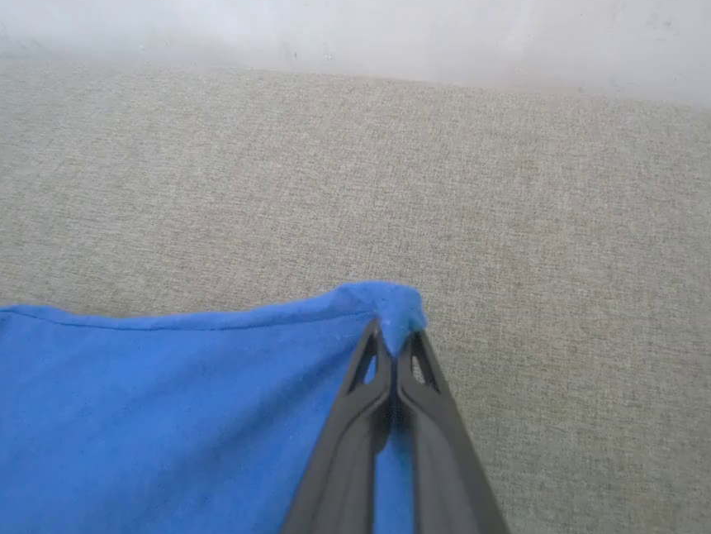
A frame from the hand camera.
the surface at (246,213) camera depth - 24 centimeters.
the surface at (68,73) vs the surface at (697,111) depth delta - 9 centimeters.
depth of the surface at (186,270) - 22 centimeters.
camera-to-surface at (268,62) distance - 43 centimeters.
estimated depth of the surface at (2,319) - 21 centimeters.
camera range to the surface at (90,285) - 23 centimeters.
